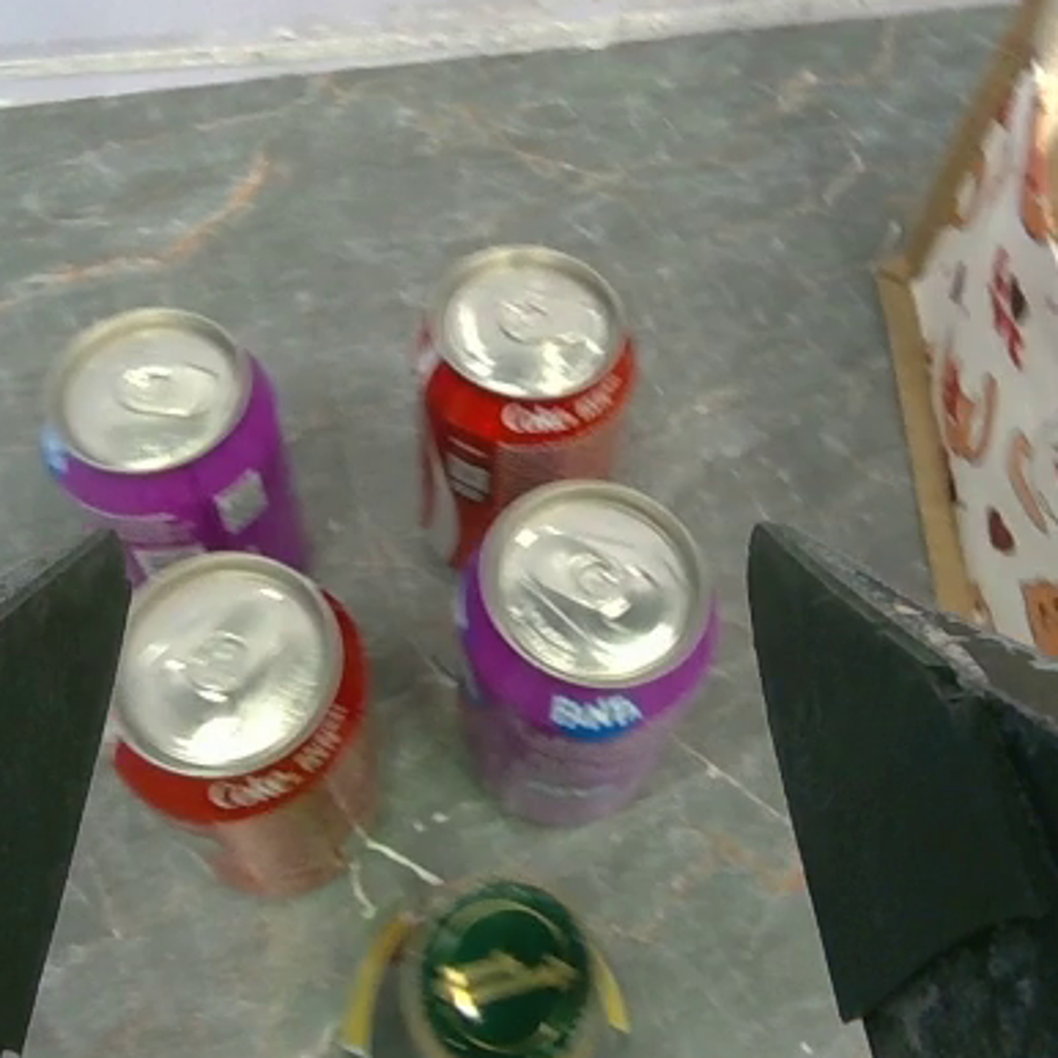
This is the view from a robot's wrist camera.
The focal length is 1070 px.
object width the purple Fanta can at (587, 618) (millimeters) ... 60
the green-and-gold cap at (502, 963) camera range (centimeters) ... 14.5
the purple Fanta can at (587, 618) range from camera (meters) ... 0.254
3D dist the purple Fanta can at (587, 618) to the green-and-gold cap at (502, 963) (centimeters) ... 11.5
